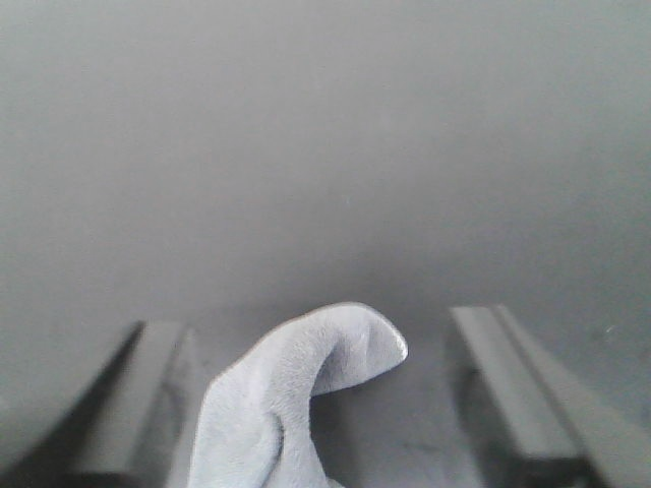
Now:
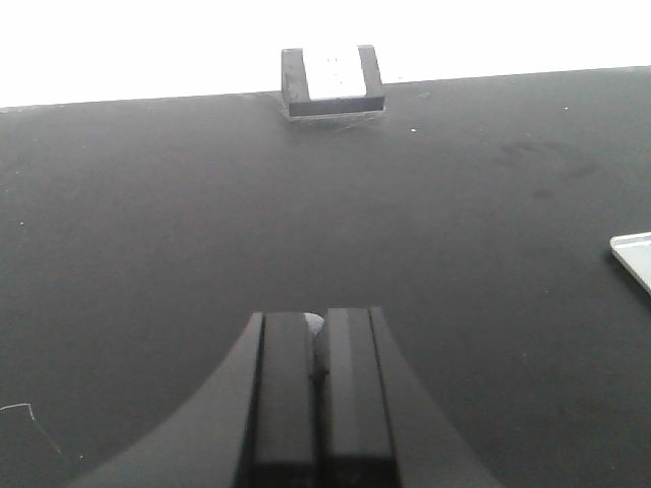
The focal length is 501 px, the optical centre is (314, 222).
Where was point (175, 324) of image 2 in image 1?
[161, 266]
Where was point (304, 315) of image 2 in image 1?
moved
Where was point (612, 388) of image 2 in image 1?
out of view
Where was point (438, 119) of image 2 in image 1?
out of view
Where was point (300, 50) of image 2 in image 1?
out of view
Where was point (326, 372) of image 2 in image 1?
moved
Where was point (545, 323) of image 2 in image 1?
[625, 281]
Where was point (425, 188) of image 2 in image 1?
[493, 59]
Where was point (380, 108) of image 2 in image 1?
out of view
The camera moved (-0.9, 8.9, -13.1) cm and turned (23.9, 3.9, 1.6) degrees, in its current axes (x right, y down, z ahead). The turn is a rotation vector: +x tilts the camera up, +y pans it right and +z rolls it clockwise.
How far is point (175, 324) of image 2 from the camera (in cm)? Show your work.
Same point in image 1: (161, 266)
Lens distortion: small
Without the rotation = (161, 266) rotated by (-23.9, -3.9, -1.6) degrees = (102, 509)
Shift in y = 509 − 324 = 185 px
Pixels from centre = 509 − 222 = 287 px
Depth = (focal length × move down − pixels from centre × move ahead) ÷ shift = (501 × 8.9 − 287 × (-13.1)) ÷ 185 = (4458.9 − (-3759.7)) ÷ 185 = 8218.6 ÷ 185 = 44.4 cm
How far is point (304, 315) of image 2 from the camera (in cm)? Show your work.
Same point in image 1: it moved, so can't triangulate
Depth ≈ 11.1 cm
